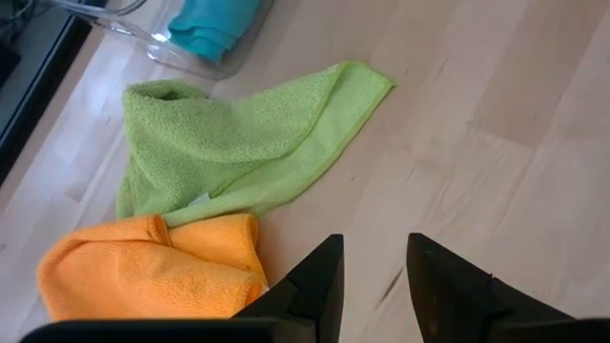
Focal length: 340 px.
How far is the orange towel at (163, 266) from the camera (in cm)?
26.5
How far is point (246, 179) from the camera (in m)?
0.287
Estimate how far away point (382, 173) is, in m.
0.254
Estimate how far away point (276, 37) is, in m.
0.321
